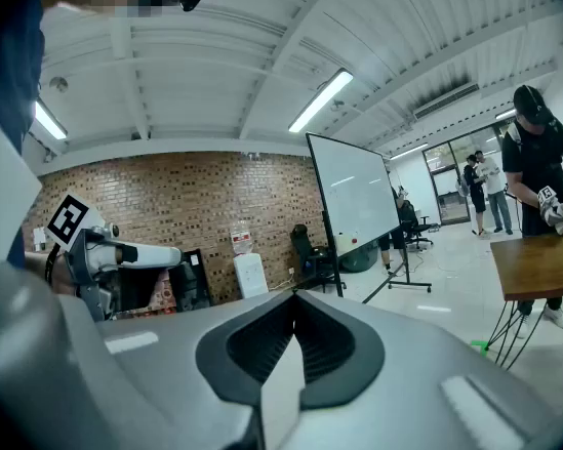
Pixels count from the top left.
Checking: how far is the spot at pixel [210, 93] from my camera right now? 1.360 meters
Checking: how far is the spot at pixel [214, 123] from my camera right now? 1.872 meters
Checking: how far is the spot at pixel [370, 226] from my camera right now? 1.069 meters
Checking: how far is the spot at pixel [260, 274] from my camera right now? 1.707 meters
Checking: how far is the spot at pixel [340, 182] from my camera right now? 0.978 meters
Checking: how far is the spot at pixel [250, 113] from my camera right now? 1.641 meters
